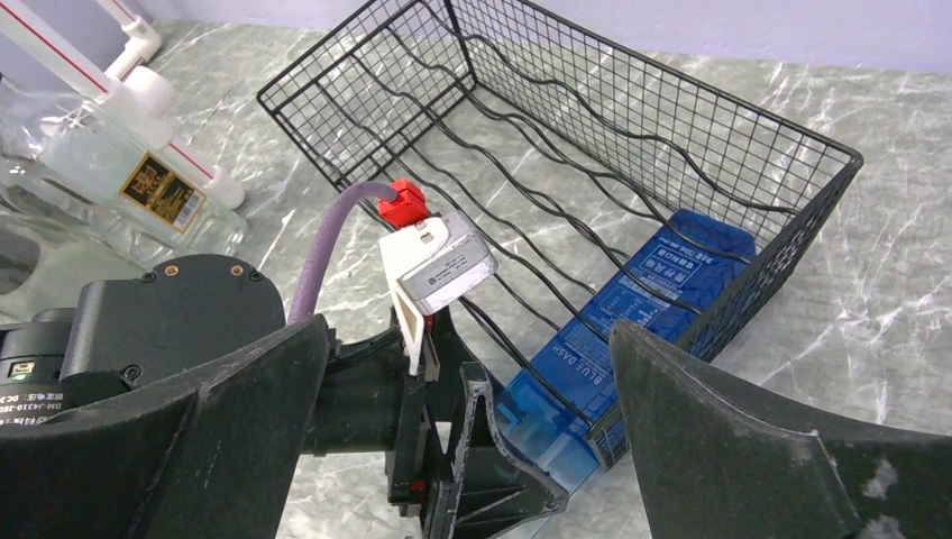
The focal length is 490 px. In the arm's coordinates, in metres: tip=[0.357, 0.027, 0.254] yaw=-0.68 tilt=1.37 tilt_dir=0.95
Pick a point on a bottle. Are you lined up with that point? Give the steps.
Bottle: pixel (78, 162)
Spot straight below the gripper: (563, 444)
Gap right in the picture ~ -0.354 m
Gap up in the picture ~ 0.201 m
Picture right, in the arm's axes = (cos(yaw), sin(yaw)) = (cos(-0.68), sin(-0.68)) = (0.778, -0.629)
Picture up, in the arm's axes = (-sin(yaw), cos(yaw)) = (0.629, 0.778)
Move = gap right * picture right + gap up * picture up = -0.354 * (0.778, -0.629) + 0.201 * (0.629, 0.778) = (-0.149, 0.379) m
Goal = tip + move = (0.357, 0.027) + (-0.149, 0.379) = (0.208, 0.406) m
Length of the move = sqrt((-0.149)**2 + 0.379**2) = 0.407 m
Lined up (within 0.02 m)? 0.407 >= 0.02, so no
